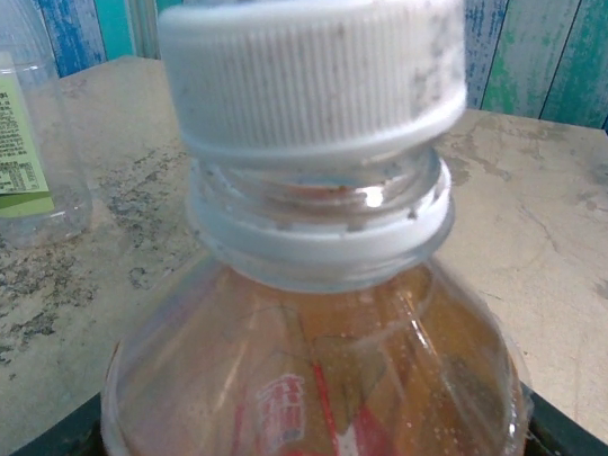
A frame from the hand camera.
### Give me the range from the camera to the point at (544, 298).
Approximately 28.3 cm

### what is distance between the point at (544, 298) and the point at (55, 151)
Approximately 33.0 cm

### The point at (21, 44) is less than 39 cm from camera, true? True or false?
True

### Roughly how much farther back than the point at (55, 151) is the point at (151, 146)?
Approximately 15.9 cm

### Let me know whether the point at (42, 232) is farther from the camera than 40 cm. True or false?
False

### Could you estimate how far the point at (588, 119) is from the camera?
Approximately 58.7 cm

